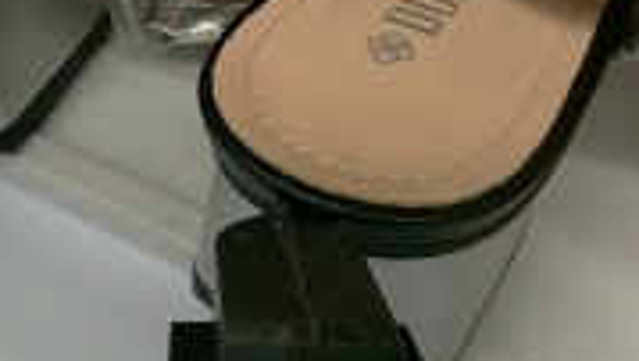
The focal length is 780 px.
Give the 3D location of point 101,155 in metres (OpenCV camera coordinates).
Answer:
(-0.050, -0.006, 0.173)

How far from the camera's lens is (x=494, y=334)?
0.511 feet

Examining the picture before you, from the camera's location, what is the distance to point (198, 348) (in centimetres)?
8.2

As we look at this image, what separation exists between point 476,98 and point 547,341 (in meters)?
0.071

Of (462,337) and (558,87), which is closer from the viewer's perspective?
(558,87)

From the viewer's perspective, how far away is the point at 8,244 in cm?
16.9

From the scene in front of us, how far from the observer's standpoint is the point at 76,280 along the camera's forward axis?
165 mm

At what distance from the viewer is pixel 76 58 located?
18.4 cm

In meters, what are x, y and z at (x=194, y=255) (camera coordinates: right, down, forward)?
(-0.026, 0.016, 0.159)

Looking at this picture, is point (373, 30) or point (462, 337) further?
point (462, 337)

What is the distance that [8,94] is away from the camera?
0.534 feet

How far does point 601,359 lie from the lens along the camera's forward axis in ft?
0.506

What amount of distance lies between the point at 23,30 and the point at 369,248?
0.102m

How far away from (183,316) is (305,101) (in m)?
0.079

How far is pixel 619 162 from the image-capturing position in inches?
7.18

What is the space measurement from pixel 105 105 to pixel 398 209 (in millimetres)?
112

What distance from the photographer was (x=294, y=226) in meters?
0.089

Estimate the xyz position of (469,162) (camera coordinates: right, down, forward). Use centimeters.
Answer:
(1.7, -0.2, 9.6)

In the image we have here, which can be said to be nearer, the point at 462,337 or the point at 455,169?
the point at 455,169

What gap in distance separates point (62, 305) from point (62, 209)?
24 millimetres

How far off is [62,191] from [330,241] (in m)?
0.100
